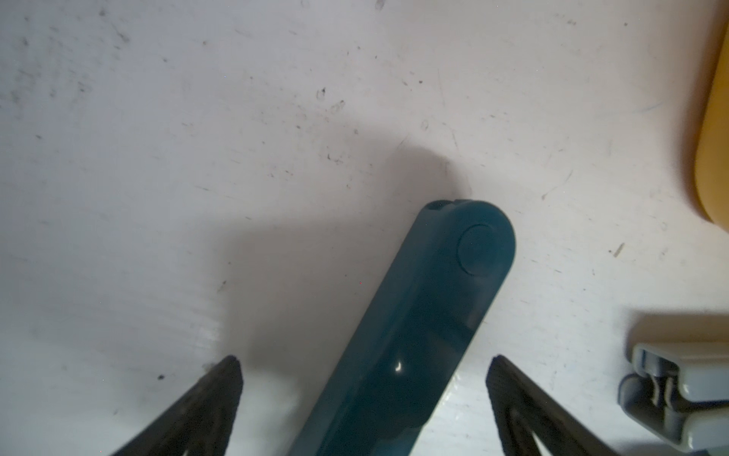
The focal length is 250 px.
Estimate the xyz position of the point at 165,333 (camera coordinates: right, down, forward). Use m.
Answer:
(-0.074, 0.039, 0.096)

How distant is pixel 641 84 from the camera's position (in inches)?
4.78

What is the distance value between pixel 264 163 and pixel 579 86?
14.2cm

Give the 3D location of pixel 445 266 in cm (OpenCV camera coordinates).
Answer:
(2.7, 1.4, 8.5)

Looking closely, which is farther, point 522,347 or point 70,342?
point 522,347

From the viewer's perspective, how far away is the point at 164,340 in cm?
9.6

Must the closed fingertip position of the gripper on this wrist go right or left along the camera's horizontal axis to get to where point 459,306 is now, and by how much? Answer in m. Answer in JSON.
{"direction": "right", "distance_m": 0.033}

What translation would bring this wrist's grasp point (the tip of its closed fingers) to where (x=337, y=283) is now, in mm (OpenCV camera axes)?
(-11, -27, 10)

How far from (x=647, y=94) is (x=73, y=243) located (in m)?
0.248

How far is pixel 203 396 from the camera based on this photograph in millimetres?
75

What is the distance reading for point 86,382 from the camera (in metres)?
0.093

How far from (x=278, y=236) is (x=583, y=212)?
0.139 m

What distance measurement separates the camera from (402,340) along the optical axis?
0.085 metres

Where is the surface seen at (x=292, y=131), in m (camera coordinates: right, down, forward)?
(-0.027, -0.032, 0.097)

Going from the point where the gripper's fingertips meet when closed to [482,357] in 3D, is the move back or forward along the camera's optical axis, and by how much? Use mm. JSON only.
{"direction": "forward", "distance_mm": 24}

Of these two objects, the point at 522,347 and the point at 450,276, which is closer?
the point at 450,276

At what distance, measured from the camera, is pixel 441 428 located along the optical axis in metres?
0.119

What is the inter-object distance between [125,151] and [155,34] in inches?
1.55

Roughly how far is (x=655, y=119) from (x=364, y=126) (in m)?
0.144

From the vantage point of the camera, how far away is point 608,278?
0.413 feet

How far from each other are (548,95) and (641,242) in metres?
0.085

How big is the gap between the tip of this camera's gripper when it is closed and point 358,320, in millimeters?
17

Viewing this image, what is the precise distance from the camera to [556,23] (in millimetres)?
112

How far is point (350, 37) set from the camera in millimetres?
99

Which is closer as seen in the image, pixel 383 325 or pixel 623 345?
pixel 383 325
